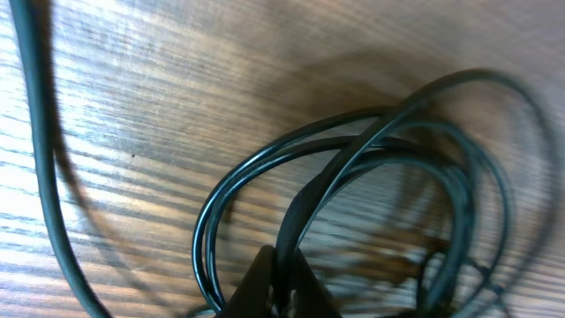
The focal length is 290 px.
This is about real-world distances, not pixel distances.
how far apart the spot at pixel <535, 245> and the spot at pixel <487, 193>
Answer in a sentence. The actual distance between the spot at pixel <535, 245> and the spot at pixel <487, 193> is close to 0.052 m.
Say which is more distant from the camera: the spot at pixel <449, 229> or the spot at pixel <548, 18>. Answer in a sentence. Of the spot at pixel <449, 229> and the spot at pixel <548, 18>, the more remote from the camera is the spot at pixel <449, 229>.
Less than 0.3 m from the camera: is that where the spot at pixel <456, 147> is? Answer yes or no. yes
